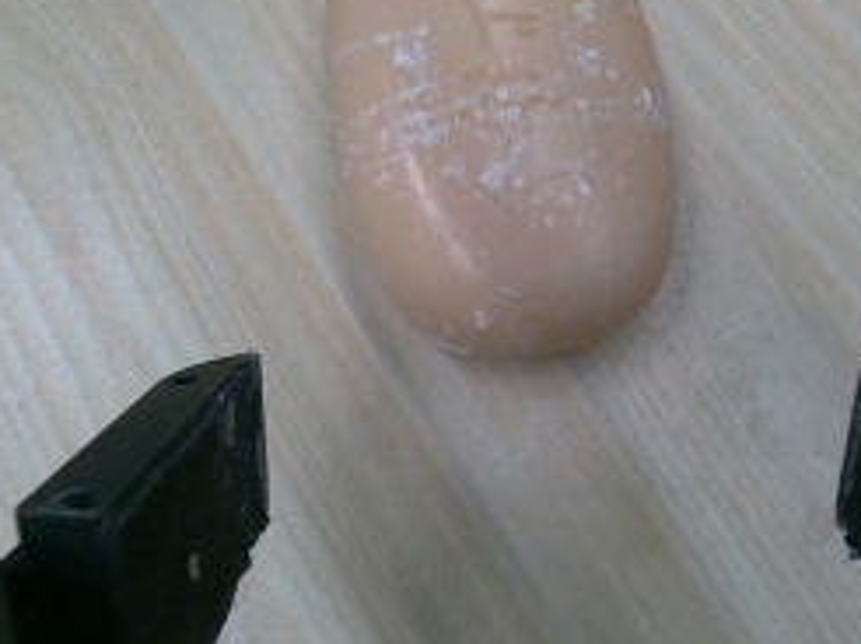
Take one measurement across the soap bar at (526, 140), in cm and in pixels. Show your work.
Physical size ≈ 5.7 cm
Opposite edges: (337, 140), (673, 140)
Size in pixels = 673 − 337 = 336 px
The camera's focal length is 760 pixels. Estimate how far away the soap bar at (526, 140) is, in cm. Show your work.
Depth = focal length × physical size ÷ size in pixels = 760 × 5.7 ÷ 336 = 12.9 cm
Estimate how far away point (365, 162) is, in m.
0.124
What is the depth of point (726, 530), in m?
0.139
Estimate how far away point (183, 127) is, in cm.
14.8
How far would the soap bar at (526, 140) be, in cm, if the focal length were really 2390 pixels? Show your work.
Depth = focal length × physical size ÷ size in pixels = 2390 × 5.7 ÷ 336 = 40.5 cm
